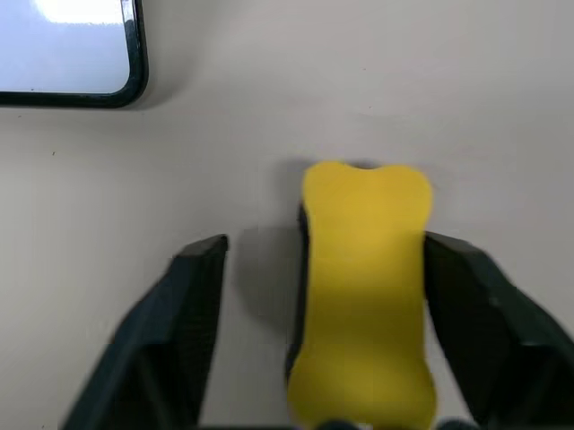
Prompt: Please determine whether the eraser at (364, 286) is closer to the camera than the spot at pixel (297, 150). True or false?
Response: true

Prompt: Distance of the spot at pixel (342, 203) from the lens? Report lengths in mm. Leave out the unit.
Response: 106

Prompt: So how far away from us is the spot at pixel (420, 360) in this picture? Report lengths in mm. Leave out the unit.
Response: 84

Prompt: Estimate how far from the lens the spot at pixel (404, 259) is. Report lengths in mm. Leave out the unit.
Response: 96

